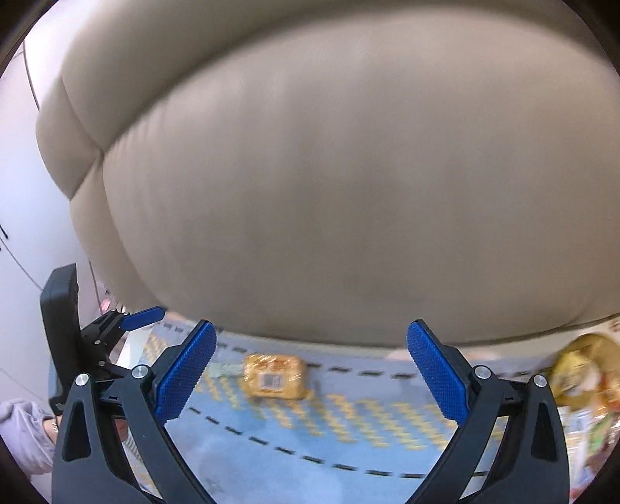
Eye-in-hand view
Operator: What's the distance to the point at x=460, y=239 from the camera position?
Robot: 16.1 cm.
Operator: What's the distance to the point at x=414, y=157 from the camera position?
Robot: 13.9 cm.
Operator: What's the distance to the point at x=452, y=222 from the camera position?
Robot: 15.6 cm.
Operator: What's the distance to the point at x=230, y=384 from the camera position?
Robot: 31.5 cm.
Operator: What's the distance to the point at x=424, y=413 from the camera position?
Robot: 21.0 cm.
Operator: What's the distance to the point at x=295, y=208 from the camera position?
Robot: 19.3 cm.
